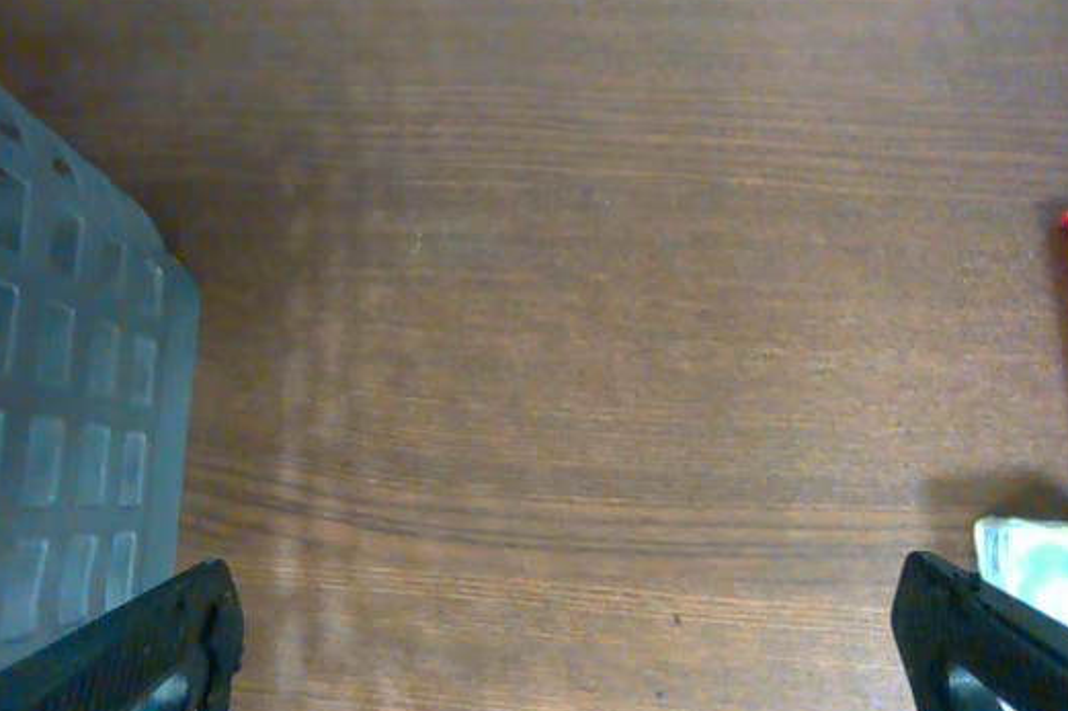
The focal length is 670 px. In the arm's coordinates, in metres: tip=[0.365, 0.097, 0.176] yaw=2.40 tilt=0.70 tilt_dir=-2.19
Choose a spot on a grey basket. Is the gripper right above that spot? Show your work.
Grey basket: at (58, 302)
Spot straight below the gripper: (613, 545)
Offset right in the image: about -0.178 m
Offset up in the image: about 0.077 m
Image right, in the arm's axes = (cos(yaw), sin(yaw)) = (cos(2.40), sin(2.40)) = (-0.737, 0.675)
Image up, in the arm's axes = (-sin(yaw), cos(yaw)) = (-0.675, -0.737)
Move = offset right * image right + offset up * image up = -0.178 * (-0.737, 0.675) + 0.077 * (-0.675, -0.737) = (0.079, -0.177) m
New position = tip + move = (0.365, 0.097) + (0.079, -0.177) = (0.444, -0.080) m
Length of the move = sqrt(0.079^2 + (-0.177)^2) = 0.194 m
Lined up (within 0.02 m)? 0.194 >= 0.02, so no
